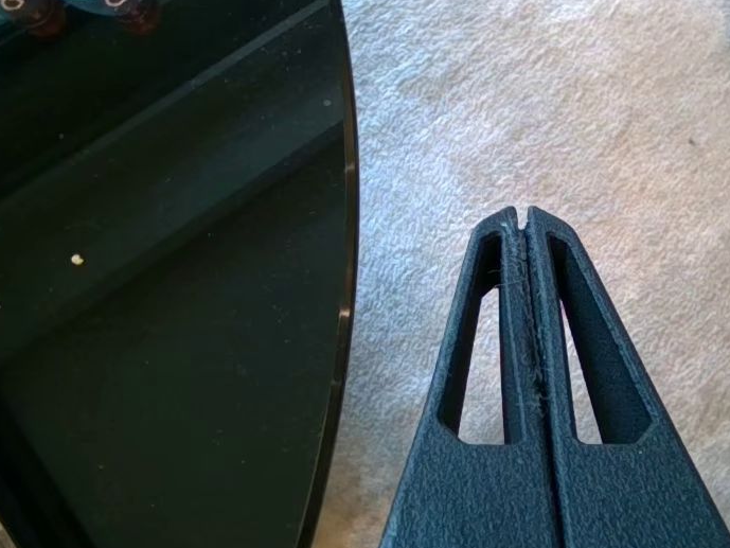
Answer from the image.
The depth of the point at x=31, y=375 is 26.8 cm.
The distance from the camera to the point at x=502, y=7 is 73.8 cm.
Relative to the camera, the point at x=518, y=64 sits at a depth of 72.4 cm.
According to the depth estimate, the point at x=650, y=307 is 66.3 cm from the camera.
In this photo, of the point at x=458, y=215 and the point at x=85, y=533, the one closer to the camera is the point at x=85, y=533.
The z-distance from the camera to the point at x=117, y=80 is 28.2 cm.
